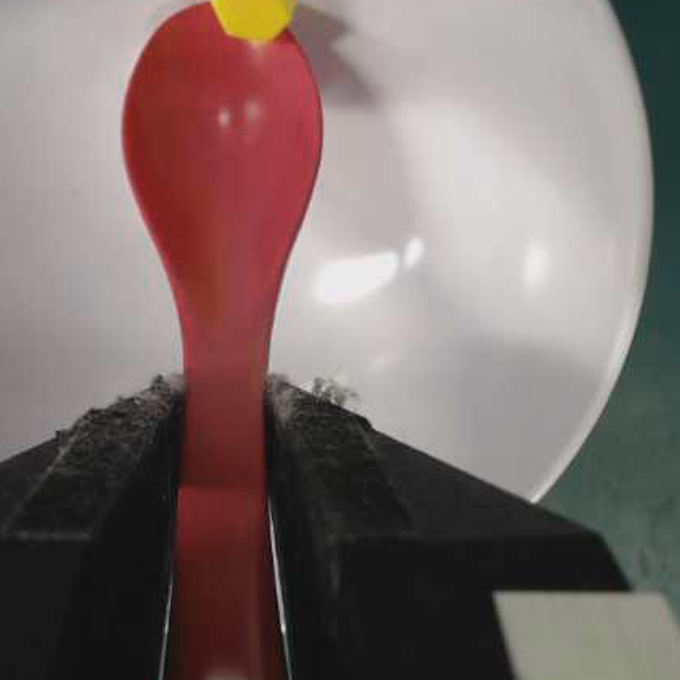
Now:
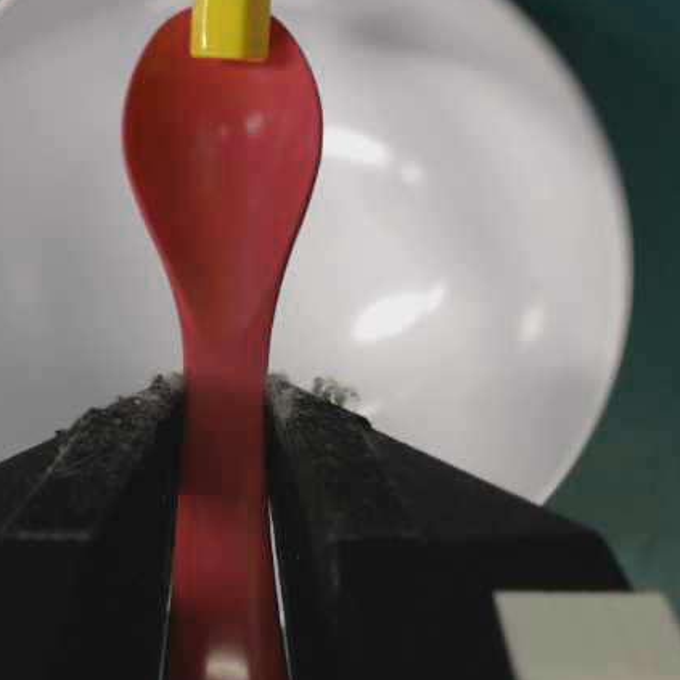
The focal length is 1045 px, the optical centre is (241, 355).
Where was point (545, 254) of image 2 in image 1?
[550, 199]
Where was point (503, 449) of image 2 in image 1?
[494, 426]
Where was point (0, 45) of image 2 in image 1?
out of view
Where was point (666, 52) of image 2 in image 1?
out of view
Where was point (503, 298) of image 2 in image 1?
[500, 244]
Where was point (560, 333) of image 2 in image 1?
[564, 296]
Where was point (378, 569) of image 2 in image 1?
on the gripper
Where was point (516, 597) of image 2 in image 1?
on the gripper
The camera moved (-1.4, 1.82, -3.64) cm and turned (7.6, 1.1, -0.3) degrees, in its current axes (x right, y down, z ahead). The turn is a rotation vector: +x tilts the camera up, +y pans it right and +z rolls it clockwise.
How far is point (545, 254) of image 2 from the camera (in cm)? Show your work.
In image 1: (550, 199)
Lens distortion: small
Without the rotation = (550, 199) rotated by (-7.6, -1.1, 0.3) degrees = (526, 341)
Parallax in y = 341 - 254 = 87 px
Pixels from centre = 341 - 355 = -14 px
Depth = (focal length × move down - pixels from centre × move ahead) / parallax = (1045 × 1.82 - (-14) × (-3.64)) / 87 = (1901.9 - 50.96) / 87 = 1850.94 / 87 = 21.3 cm
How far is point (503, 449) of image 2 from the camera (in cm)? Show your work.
In image 1: (494, 426)
Lens distortion: small
Without the rotation = (494, 426) rotated by (-7.6, -1.1, 0.3) degrees = (476, 568)
Parallax in y = 568 - 449 = 119 px
Pixels from centre = 568 - 355 = 213 px
Depth = (focal length × move down - pixels from centre × move ahead) / parallax = (1045 × 1.82 - 213 × (-3.64)) / 119 = (1901.9 - (-775.32)) / 119 = 2677.22 / 119 = 22.5 cm
